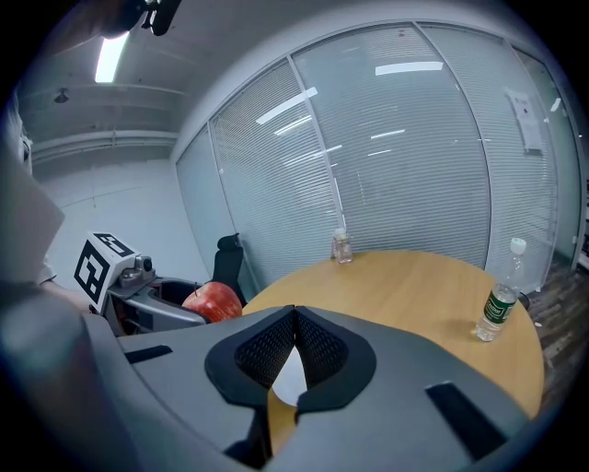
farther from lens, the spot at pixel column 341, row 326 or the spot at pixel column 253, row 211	The spot at pixel column 253, row 211
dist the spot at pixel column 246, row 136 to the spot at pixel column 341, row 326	1.40 m
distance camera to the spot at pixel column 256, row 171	1.08 m
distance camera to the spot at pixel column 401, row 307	0.32 m
